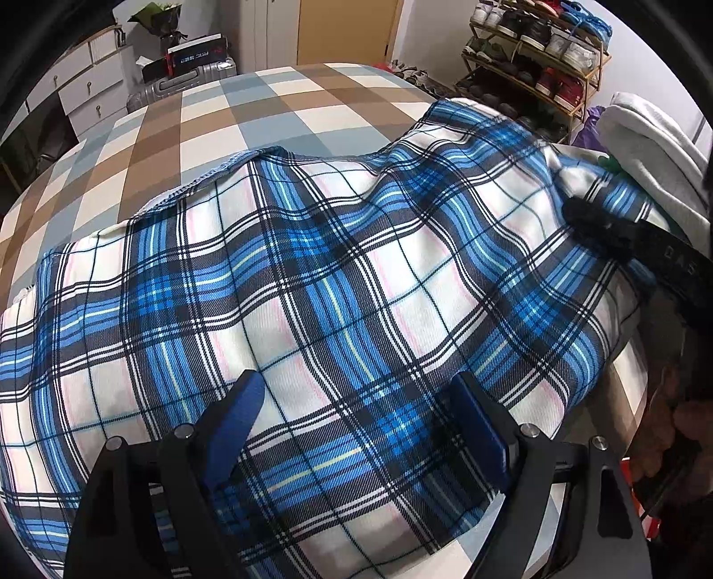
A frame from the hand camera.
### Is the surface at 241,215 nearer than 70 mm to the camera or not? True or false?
false

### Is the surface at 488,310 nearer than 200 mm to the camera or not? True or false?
true

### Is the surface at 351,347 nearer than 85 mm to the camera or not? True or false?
false

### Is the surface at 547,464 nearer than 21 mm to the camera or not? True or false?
false

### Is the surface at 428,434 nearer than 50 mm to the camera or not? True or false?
false

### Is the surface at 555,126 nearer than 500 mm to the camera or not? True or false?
false

